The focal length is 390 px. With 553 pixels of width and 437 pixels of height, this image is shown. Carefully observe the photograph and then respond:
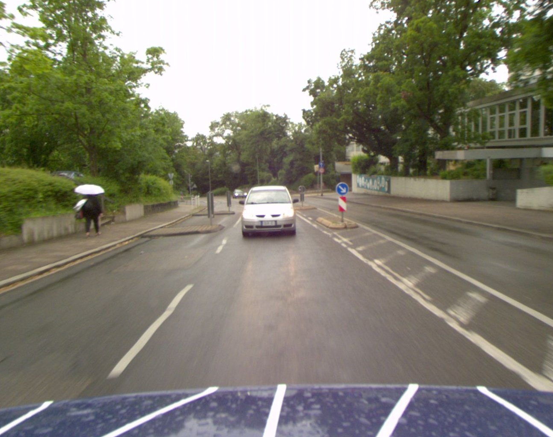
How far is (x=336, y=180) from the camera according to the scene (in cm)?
6589

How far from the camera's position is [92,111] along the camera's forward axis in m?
18.4

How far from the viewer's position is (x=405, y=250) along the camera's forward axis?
29.2 feet

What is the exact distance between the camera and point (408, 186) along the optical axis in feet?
92.9

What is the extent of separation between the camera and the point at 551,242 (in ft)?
28.9

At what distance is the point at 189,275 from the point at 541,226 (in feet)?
32.0

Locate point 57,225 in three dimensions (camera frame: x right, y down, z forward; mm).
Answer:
(-6980, 196, 12618)

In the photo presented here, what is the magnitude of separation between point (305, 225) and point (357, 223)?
1.97 m

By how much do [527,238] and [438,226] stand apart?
3355mm

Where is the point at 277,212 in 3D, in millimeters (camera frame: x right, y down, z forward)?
(42, -221, 11644)

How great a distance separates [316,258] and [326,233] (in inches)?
166

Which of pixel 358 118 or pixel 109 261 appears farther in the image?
pixel 358 118

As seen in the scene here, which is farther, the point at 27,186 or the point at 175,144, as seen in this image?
the point at 175,144

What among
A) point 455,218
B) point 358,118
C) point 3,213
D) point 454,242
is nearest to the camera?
point 454,242

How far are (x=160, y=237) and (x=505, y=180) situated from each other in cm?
1881

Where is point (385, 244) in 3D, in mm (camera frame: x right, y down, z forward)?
(2787, 628, 9959)

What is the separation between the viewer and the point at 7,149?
40177 millimetres

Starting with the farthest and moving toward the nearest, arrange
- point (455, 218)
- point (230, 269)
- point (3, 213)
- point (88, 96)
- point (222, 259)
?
point (88, 96) → point (455, 218) → point (3, 213) → point (222, 259) → point (230, 269)

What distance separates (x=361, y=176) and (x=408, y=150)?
1520 centimetres

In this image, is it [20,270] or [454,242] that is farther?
[454,242]

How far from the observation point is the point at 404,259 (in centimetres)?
793

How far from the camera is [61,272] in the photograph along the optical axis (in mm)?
8635

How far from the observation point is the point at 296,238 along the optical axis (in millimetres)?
11767
